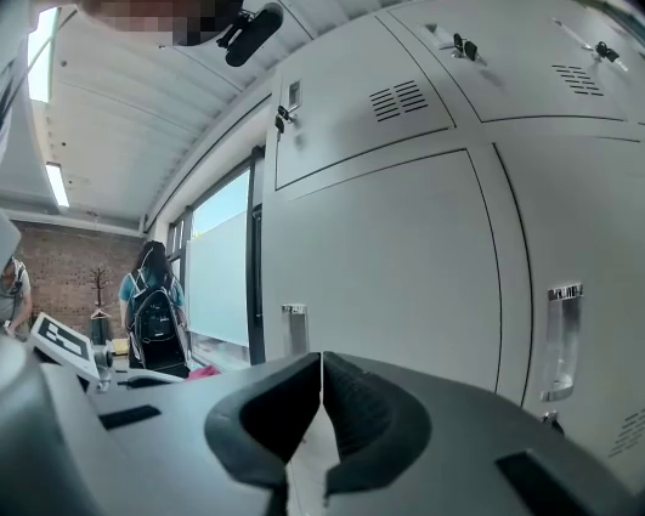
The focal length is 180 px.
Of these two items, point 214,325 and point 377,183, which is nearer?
point 377,183

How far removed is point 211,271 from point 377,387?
210.0 centimetres

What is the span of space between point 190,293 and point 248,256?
60.15 inches

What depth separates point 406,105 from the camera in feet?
0.604

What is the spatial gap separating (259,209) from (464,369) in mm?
1458

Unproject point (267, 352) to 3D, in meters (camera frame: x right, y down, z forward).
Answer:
(-0.082, 0.142, 0.250)

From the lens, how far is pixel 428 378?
0.068m

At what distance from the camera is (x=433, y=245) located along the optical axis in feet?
0.520

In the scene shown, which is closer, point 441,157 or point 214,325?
point 441,157

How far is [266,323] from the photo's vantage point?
0.257 metres

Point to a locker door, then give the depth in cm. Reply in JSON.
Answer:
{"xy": [395, 274], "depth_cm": 17.4}

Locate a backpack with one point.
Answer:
(153, 302)

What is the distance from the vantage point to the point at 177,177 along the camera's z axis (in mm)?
1797

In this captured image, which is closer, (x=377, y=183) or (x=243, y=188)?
(x=377, y=183)

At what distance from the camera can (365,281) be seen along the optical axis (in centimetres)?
19.0

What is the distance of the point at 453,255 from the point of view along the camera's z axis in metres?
0.148

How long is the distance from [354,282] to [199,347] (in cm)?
294.5

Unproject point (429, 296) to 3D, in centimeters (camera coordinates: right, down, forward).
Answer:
(10.0, 3.6, 15.5)

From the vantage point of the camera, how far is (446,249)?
0.498 feet
